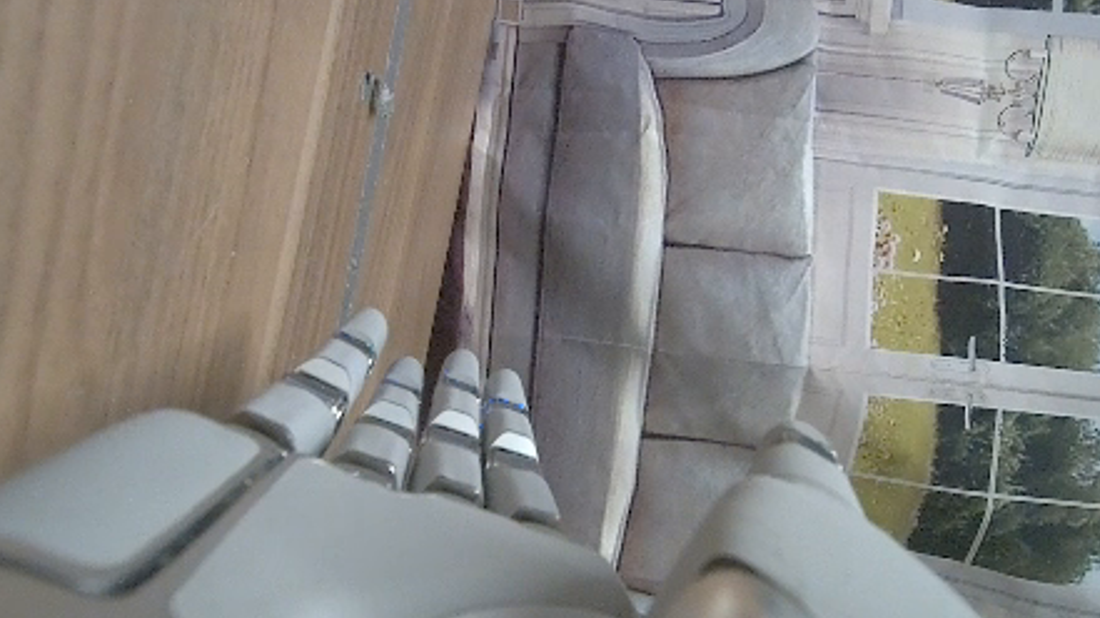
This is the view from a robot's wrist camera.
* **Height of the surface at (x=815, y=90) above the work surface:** 340 mm
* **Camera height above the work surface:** 109 mm
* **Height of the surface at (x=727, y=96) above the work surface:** 252 mm
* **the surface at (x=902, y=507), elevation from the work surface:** 503 mm
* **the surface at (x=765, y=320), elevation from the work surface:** 326 mm
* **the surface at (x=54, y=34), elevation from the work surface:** 0 mm
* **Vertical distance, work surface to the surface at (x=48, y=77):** 0 mm
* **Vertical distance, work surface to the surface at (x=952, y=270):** 503 mm
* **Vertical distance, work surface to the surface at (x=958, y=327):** 515 mm
